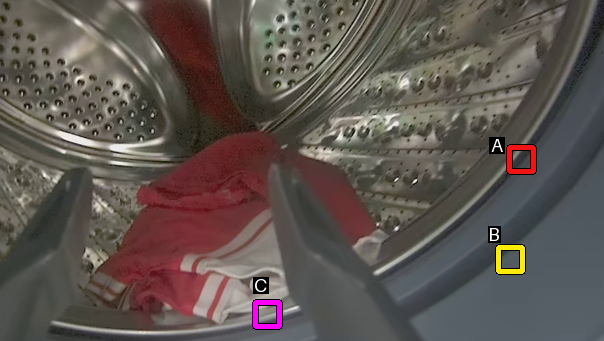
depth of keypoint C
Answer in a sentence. Keypoint C is at a depth of 27.5 cm.
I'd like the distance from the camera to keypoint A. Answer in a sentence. Keypoint A is at a depth of 24.7 cm.
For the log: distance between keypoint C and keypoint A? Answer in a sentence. The real-world distance between keypoint C and keypoint A is approximately 15.6 cm.
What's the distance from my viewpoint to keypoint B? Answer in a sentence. The range from the camera to keypoint B is 23.9 cm.
